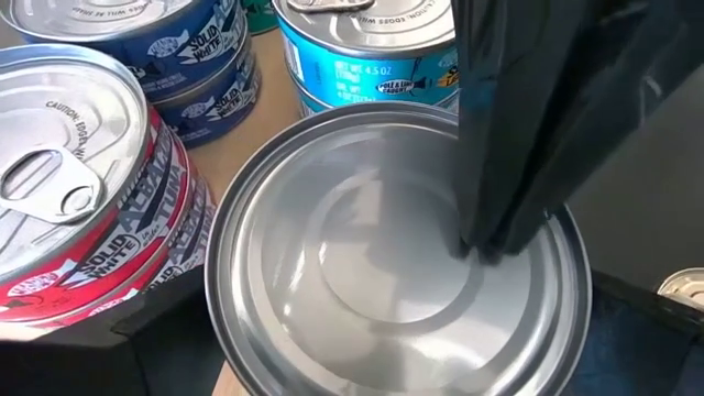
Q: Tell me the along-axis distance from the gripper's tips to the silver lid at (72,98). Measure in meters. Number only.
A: 0.024
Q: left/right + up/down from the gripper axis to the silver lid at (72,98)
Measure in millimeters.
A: 104 left, 48 up
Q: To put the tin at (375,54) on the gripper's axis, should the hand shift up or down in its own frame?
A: up
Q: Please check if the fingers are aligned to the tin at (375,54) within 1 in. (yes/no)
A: no
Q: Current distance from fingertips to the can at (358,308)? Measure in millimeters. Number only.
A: 24
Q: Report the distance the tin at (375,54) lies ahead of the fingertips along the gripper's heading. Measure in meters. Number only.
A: 0.024
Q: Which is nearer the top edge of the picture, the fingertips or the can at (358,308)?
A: the fingertips
